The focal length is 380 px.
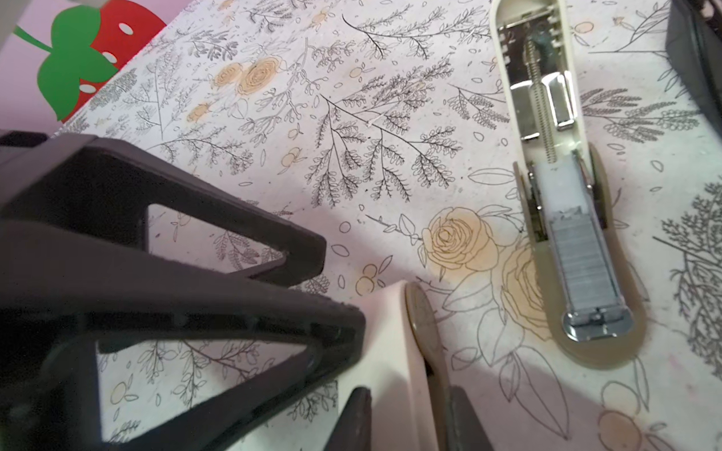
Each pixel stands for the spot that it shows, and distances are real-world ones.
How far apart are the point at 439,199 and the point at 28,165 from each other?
5.15 inches

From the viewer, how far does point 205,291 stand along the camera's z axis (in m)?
0.083

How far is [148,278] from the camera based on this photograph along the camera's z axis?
0.079 m

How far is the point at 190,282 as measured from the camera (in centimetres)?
8.3

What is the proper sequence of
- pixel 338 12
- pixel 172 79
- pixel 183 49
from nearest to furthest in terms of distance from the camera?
pixel 338 12 < pixel 172 79 < pixel 183 49

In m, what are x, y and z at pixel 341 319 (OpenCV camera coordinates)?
(-0.004, 0.022, 0.101)

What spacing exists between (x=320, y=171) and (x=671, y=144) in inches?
6.35

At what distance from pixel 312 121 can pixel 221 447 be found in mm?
178

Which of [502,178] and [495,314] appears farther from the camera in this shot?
[502,178]

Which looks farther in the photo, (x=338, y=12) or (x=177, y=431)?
(x=338, y=12)

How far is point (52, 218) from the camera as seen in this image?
0.106 metres

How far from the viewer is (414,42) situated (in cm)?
23.1

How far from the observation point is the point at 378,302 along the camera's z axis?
121mm

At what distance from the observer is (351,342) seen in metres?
0.105

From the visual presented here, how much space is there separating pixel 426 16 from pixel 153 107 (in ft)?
0.845

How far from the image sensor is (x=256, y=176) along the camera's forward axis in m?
0.239

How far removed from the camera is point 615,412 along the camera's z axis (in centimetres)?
10.4

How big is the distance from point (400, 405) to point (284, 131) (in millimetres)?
188

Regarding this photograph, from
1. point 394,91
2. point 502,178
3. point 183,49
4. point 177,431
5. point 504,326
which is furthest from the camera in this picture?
point 183,49

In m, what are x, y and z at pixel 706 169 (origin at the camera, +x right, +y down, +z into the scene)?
(0.120, -0.018, 0.118)

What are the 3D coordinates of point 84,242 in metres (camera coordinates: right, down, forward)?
(-0.050, 0.003, 0.079)

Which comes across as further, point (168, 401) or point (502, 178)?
point (168, 401)

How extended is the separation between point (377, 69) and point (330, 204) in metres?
0.093
